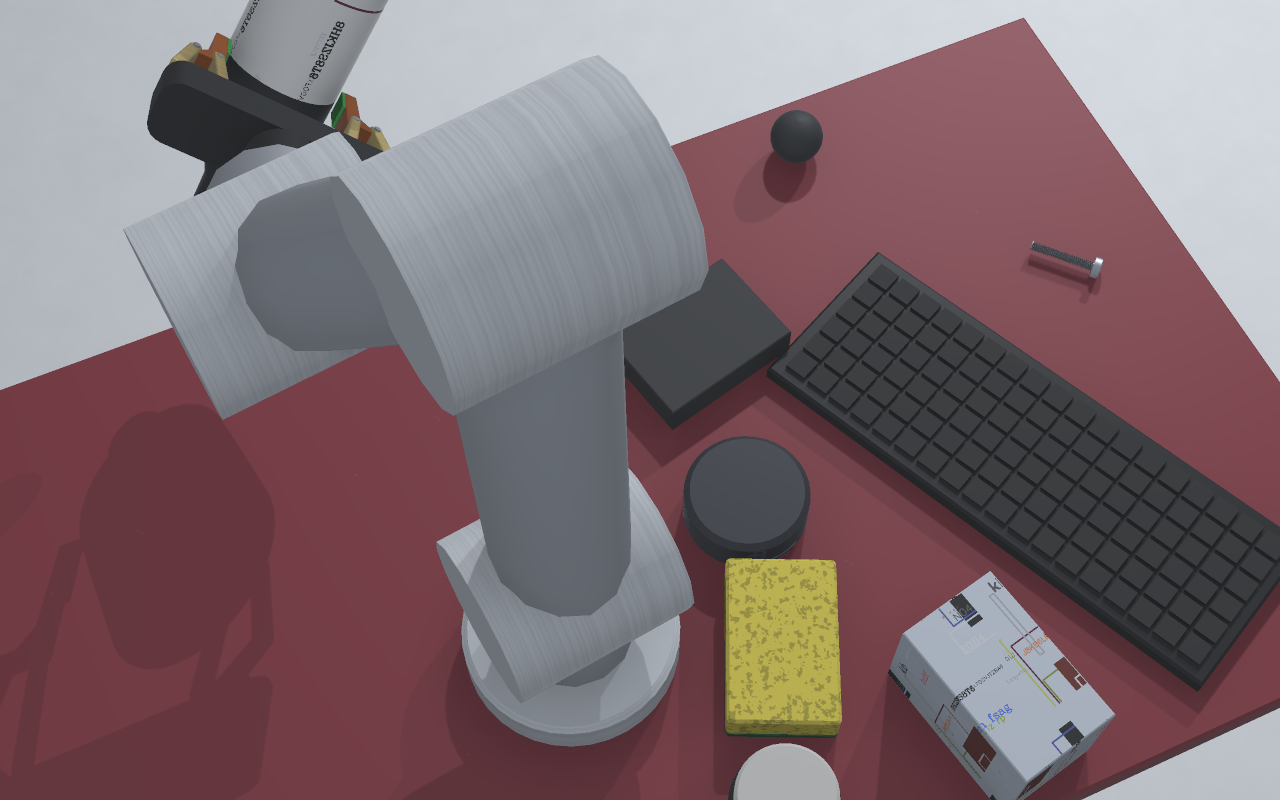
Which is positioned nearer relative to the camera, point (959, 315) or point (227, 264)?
point (227, 264)

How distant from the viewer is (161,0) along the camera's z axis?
244.0 cm

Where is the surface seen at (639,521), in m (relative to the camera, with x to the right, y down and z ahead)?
(0.000, 0.070, 0.974)

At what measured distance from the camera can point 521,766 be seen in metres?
1.08

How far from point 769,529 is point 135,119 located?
60.06 inches

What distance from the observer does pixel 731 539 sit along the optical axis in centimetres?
111.6

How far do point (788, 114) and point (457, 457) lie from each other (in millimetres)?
361

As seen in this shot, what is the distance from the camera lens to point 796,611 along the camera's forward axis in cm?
109.6

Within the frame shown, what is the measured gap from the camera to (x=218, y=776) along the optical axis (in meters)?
1.08

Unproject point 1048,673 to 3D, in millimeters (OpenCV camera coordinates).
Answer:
(247, 166, 1028)

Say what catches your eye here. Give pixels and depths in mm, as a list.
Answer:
- box (702, 345): 1194 mm
- can (746, 499): 1129 mm

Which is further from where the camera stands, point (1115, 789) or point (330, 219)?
point (1115, 789)

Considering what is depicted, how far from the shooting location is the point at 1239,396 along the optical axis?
120.3cm

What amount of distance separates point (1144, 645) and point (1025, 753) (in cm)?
15.0

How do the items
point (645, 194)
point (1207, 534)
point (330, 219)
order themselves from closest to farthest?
point (645, 194) → point (330, 219) → point (1207, 534)

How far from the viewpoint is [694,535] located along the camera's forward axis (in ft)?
3.74

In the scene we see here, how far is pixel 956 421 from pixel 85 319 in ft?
4.55

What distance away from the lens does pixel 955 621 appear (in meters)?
1.04
